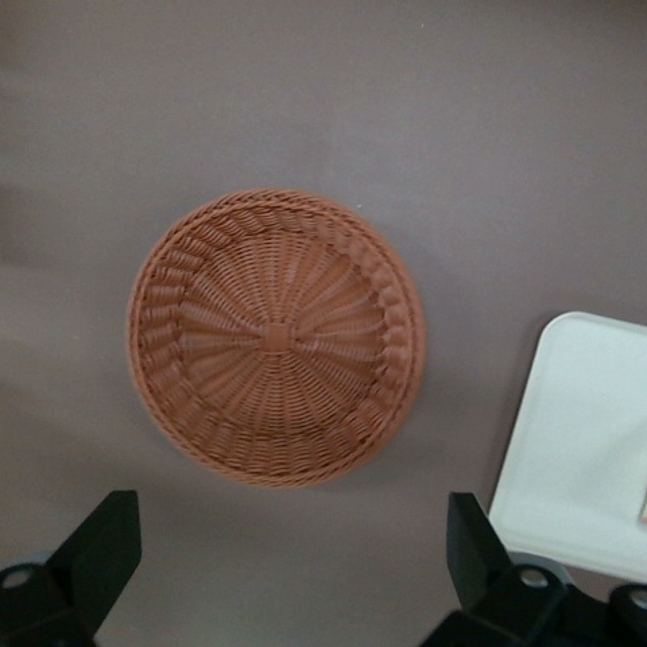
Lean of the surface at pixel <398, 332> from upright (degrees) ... 32
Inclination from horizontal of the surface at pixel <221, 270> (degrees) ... 1
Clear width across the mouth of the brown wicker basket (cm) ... 27.4
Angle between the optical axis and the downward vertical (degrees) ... 9
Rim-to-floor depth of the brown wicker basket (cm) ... 4.7
